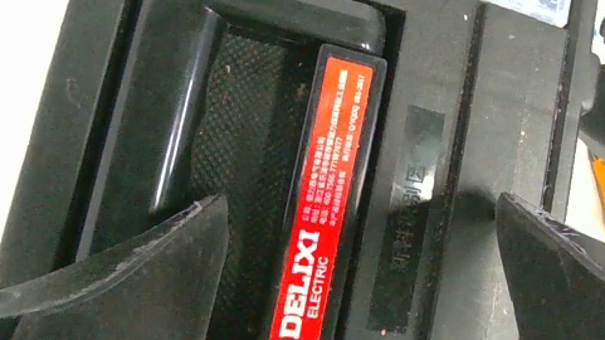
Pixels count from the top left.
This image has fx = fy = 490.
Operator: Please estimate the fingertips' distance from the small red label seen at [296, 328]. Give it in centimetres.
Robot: approx 3.9 cm
